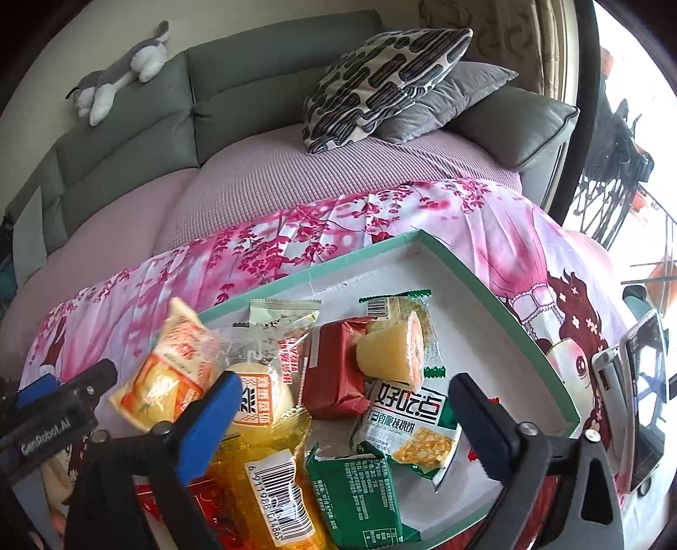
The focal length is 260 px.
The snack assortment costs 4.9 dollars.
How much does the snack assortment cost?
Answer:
The snack assortment costs 4.9 dollars.
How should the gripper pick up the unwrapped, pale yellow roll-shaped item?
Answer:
Grip it gently around its sides, because it looks soft and could be squashed.
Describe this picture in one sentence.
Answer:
Black gripper jaws are near a shallow box of packaged snacks on a pink patterned cloth, with a grey-green sofa, cushions and a plush toy behind.
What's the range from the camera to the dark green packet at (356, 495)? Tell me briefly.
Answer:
Measured from the camera, the dark green packet at (356, 495) is 105 mm away.
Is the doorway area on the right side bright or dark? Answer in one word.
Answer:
Bright
